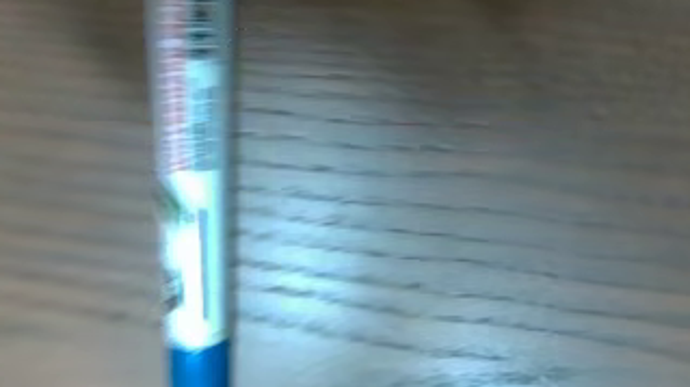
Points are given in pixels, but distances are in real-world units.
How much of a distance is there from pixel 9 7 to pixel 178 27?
45 millimetres

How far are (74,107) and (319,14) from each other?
2.37 inches

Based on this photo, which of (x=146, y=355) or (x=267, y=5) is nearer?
(x=267, y=5)

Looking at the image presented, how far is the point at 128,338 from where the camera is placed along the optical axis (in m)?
0.179

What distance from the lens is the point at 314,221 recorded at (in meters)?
0.168

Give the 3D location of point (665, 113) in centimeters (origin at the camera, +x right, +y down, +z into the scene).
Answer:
(6.9, -1.7, 15.8)

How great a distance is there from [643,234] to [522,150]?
0.035m

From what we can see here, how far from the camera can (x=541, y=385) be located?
7.12 inches

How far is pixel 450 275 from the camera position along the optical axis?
0.171 metres

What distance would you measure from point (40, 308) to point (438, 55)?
11.8cm

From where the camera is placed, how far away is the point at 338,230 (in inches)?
6.61

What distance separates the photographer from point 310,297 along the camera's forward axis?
0.571 ft

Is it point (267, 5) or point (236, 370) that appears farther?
point (236, 370)

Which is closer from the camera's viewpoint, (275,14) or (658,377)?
(275,14)

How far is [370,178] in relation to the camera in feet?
0.538

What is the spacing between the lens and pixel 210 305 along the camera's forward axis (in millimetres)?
161

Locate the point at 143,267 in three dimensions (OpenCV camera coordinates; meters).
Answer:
(-0.051, 0.018, 0.172)

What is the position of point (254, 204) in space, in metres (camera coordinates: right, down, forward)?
(-0.022, 0.003, 0.166)

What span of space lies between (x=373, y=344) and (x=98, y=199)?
0.077 meters

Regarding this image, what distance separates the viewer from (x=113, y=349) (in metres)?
0.180
